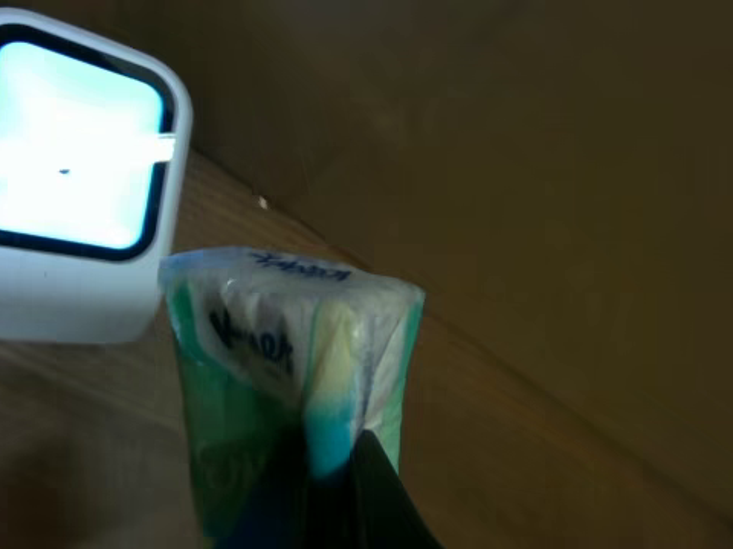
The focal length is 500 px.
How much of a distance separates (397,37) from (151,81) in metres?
0.106

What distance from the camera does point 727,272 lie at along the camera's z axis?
26.9cm

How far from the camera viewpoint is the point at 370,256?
331mm

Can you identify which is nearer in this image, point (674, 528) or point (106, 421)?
point (106, 421)

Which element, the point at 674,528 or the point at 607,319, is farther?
the point at 674,528

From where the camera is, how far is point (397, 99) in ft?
0.786

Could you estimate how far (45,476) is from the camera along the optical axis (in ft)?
0.673

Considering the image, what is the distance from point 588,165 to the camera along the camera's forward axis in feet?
0.783

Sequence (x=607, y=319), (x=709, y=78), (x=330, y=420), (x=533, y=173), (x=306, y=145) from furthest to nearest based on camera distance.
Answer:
(x=607, y=319)
(x=306, y=145)
(x=533, y=173)
(x=709, y=78)
(x=330, y=420)

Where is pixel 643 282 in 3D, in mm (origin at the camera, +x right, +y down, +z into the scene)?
(159, 5, 290)

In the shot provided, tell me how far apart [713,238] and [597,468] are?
11.11 inches

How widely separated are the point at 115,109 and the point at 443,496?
303 mm

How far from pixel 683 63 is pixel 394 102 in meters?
0.118

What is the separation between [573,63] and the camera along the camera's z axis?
20.2cm

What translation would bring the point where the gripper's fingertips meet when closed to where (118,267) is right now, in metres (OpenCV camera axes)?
(-0.092, -0.037, 0.093)

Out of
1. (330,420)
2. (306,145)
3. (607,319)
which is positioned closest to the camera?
(330,420)

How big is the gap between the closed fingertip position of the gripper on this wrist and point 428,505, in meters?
0.266

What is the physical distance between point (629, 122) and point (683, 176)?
40 mm

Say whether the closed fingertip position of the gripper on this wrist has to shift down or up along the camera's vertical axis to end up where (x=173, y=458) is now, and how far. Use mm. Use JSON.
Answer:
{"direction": "down", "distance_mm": 56}

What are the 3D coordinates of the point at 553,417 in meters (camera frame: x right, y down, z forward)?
(0.158, 0.121, 0.426)

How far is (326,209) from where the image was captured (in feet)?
1.010

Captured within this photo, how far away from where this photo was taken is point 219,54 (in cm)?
24.4

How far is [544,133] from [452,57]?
0.183 feet

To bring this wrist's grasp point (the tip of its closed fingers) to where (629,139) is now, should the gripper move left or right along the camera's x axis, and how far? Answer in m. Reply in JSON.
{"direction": "right", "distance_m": 0.121}

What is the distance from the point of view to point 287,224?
321 millimetres

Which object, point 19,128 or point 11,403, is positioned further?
point 11,403

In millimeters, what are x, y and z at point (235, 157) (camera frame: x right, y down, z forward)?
(-79, -70, 294)
